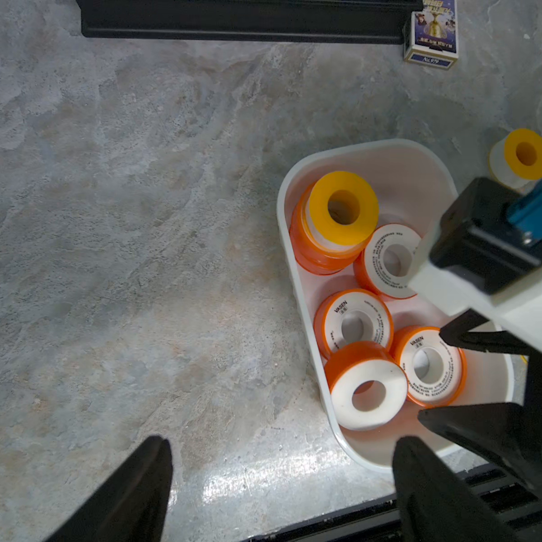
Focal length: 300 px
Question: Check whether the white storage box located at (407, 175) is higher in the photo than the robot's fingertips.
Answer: yes

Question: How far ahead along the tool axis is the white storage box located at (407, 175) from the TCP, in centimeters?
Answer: 25.5

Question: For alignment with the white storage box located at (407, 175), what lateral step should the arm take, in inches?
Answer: right by 5.0

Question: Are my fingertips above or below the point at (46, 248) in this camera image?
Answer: below

